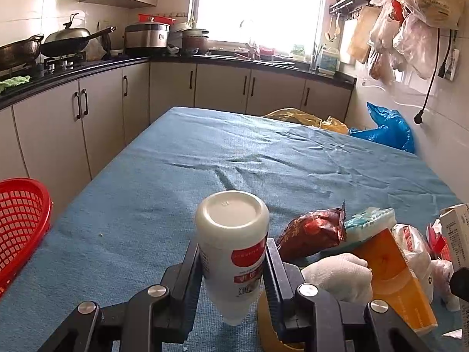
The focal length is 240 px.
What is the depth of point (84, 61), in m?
1.045
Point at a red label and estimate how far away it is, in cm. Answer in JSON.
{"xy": [249, 255], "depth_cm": 8.9}
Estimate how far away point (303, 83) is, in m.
1.423
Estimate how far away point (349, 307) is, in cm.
6.9
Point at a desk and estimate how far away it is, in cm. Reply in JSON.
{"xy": [273, 166], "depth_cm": 34.9}
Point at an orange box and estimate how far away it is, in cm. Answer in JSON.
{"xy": [398, 282], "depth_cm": 14.3}
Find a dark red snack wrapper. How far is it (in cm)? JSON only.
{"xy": [313, 234], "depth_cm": 17.9}
